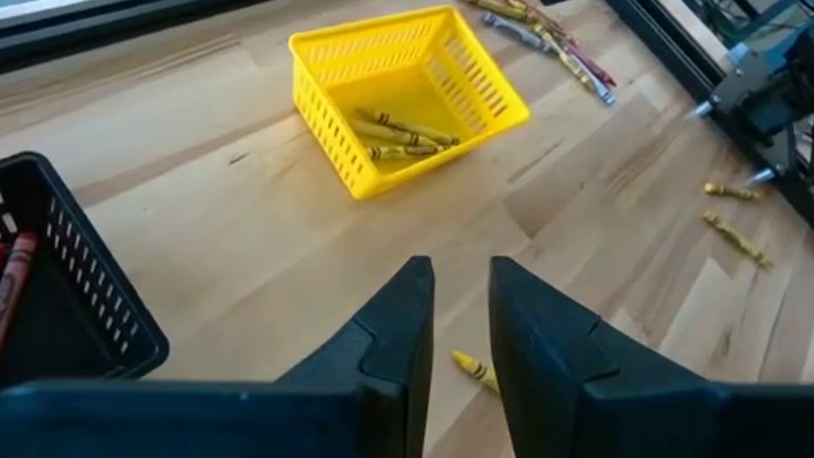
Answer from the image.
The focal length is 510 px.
**Question:** Tell me the sideways offset of the black bin at pixel x=59, y=275 relative to the end effector. Answer in millimeters. A rough figure will do.
**Answer:** Left by 189 mm.

**Question:** The black bin at pixel x=59, y=275 — how far ahead of the fingertips along the approach axis in millimeters? A rough figure will do.
**Answer:** ~125 mm.

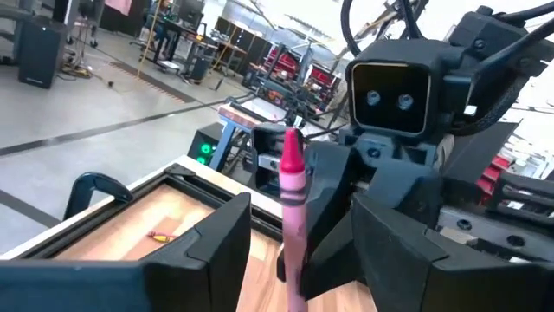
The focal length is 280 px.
**Question:** Tell me the sideways offset of the crayon at pixel x=291, y=173 relative to the end effector. Answer in millimeters. A rough figure will do.
**Answer:** Left by 6 mm.

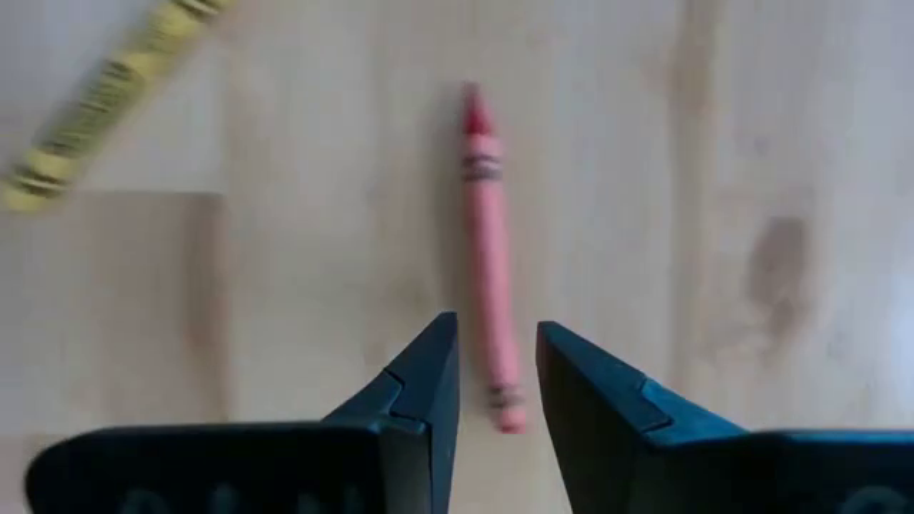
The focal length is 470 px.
**Question:** Tell me the sideways offset of the red crayon relative to the end effector. Answer in millimeters. A rough figure will do.
**Answer:** Left by 4 mm.

